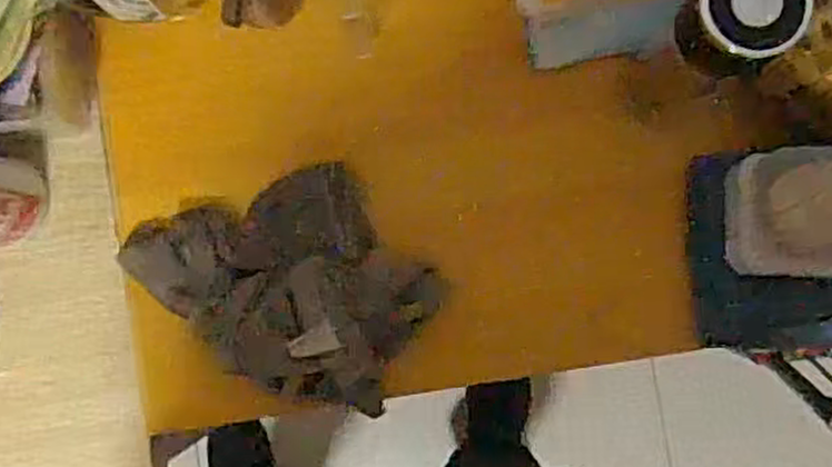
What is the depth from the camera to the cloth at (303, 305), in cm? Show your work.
Edge pixels: (166, 216), (376, 417)
True size parallel to the image plane ≈ 24.5 cm
Size in the image = √((376 - 166)² + (417 - 216)²) = 291 px
Focal length ≈ 830 px
Distance = focal length × true size / size in the image = 830 × 24.5 / 291 = 69.9 cm
